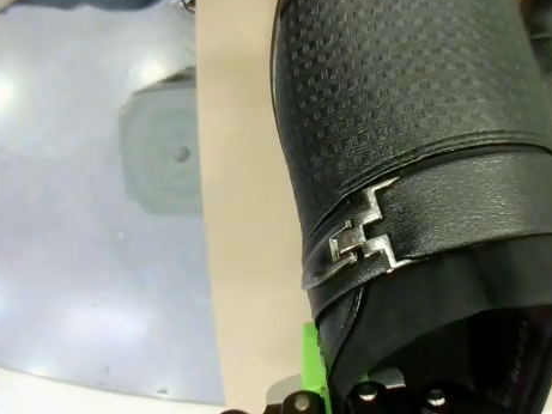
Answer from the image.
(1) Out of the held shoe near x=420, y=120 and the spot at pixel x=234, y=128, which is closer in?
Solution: the held shoe near x=420, y=120
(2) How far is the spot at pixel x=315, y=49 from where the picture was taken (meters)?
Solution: 0.114 meters
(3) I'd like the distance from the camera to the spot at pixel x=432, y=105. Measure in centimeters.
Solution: 9.8 centimeters
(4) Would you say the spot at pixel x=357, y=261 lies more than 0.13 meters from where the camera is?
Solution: no
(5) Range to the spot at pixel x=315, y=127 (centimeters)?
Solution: 11.5 centimeters
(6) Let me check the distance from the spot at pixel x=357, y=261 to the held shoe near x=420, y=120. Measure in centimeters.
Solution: 3.7 centimeters
